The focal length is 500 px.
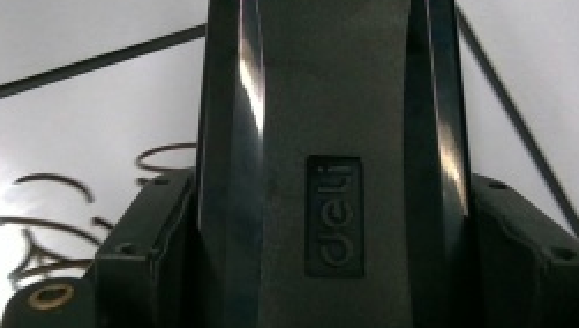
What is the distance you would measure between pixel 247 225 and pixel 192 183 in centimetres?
1.5

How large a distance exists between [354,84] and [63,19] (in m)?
0.09

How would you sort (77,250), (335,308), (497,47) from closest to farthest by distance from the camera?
(335,308) < (77,250) < (497,47)

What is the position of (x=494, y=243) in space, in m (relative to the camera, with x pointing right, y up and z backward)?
(0.030, -0.012, -0.074)

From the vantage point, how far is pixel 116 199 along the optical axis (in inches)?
4.42

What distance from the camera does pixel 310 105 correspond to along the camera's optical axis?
0.08 metres

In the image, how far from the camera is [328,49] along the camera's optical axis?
0.08 metres

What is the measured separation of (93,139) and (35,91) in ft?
0.06

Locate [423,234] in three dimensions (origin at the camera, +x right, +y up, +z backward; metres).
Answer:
(0.021, -0.011, -0.078)

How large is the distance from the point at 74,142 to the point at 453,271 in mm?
87

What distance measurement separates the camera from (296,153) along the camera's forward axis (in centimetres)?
7.9

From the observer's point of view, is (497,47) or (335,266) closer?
(335,266)

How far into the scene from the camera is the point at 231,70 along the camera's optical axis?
0.08 metres

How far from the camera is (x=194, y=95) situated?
0.12 meters

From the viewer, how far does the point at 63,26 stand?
12.7 centimetres

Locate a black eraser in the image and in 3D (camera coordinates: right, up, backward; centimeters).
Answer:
(326,121), at (0.6, 0.7, -8.1)

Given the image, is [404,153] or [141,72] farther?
[141,72]

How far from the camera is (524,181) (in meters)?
0.13
